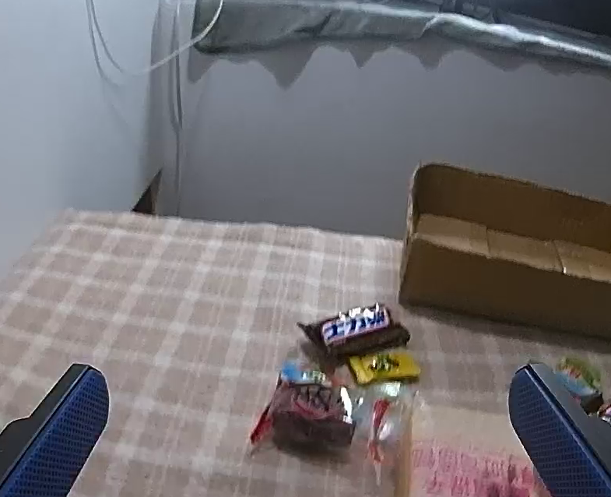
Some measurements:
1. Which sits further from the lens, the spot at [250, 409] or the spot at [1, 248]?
the spot at [1, 248]
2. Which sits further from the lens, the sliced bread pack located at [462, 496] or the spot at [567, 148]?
the spot at [567, 148]
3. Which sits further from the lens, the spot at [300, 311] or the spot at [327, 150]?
the spot at [327, 150]
